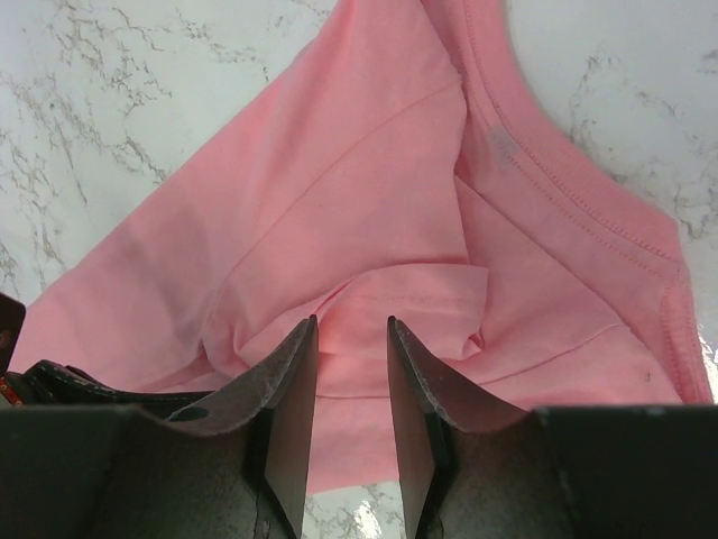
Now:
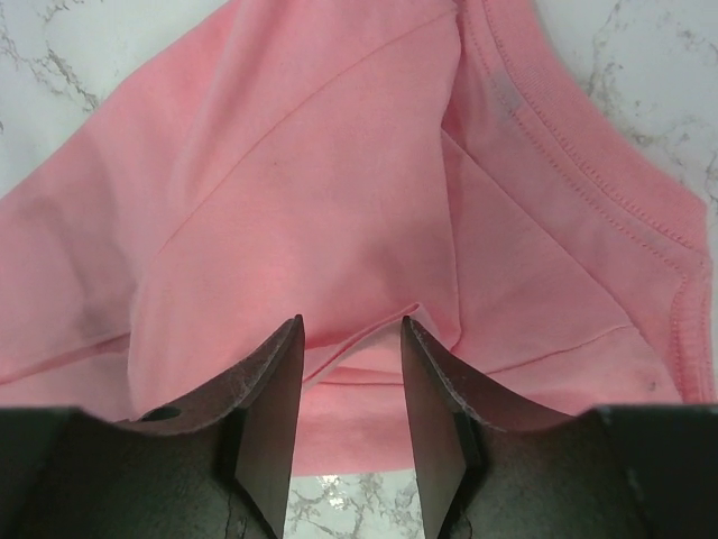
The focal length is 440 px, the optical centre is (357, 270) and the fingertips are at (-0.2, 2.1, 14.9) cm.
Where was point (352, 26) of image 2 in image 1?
[378, 94]
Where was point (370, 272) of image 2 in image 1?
[400, 292]
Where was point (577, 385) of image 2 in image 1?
[583, 382]
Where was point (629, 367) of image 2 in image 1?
[626, 362]
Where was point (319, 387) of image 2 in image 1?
[363, 401]
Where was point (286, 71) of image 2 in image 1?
[326, 132]
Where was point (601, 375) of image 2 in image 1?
[603, 371]
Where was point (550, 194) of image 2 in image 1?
[548, 222]
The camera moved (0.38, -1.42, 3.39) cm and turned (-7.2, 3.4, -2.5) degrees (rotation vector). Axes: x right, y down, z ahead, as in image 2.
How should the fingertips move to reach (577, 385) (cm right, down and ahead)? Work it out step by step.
In image 1: (583, 382)
Lens distortion: small
With the camera's turn undone = (583, 382) rotated by (7.2, -3.4, 2.5) degrees = (542, 331)
Disparity in y = 331 - 385 = -54 px
Pixels from centre = 331 - 270 = 61 px
Depth = (focal length * move down - pixels from centre * move ahead) / disparity = (440 * (-1.42) - 61 * 3.39) / (-54) = (-624.8 - 206.79) / (-54) = -831.59 / (-54) = 15.4 cm
Right of the camera = (x - centre x) * depth / focal length = (577 - 357) * 15.4 / 440 = 7.7 cm
Down from the camera = (y - centre y) * depth / focal length = (385 - 270) * 15.4 / 440 = 4.0 cm
From the fingertips = (right, down, depth) - fingertips = (7.7, 4.0, 15.4) - (-0.2, 2.1, 14.9) = (7.9, 1.9, 0.5) cm
Between the fingers? no
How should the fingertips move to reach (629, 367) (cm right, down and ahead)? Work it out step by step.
In image 1: (626, 362)
Lens distortion: small
With the camera's turn undone = (626, 362) rotated by (7.2, -3.4, 2.5) degrees = (584, 314)
Disparity in y = 314 - 367 = -53 px
Pixels from centre = 314 - 270 = 44 px
Depth = (focal length * move down - pixels from centre * move ahead) / disparity = (440 * (-1.42) - 44 * 3.39) / (-53) = (-624.8 - 149.16) / (-53) = -773.96 / (-53) = 14.6 cm
Right of the camera ≈ 9.2 cm
Down from the camera ≈ 3.3 cm
From the fingertips = (right, down, depth) - fingertips = (9.2, 3.3, 14.6) - (-0.2, 2.1, 14.9) = (9.4, 1.2, -0.3) cm
Between the fingers? no
